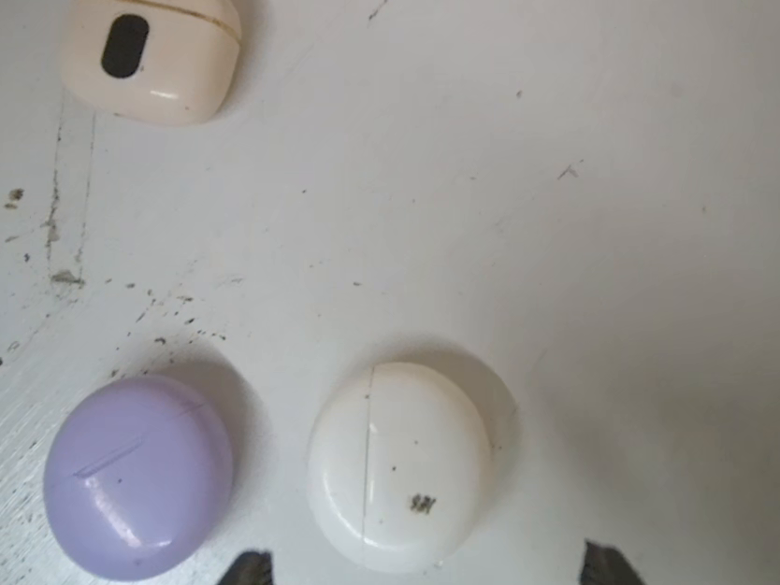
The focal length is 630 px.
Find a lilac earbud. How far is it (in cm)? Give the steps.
Location: (138, 452)
Opposite edges: (44, 495), (231, 461)
Apparent size = √((231 − 44)² + (495 − 461)²) = 190 px
True size ≈ 4.8 cm
Depth = focal length × true size / apparent size = 630 × 4.8 / 190 = 15.9 cm
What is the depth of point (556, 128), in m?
0.198
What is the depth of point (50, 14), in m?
0.218
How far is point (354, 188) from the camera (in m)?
0.197
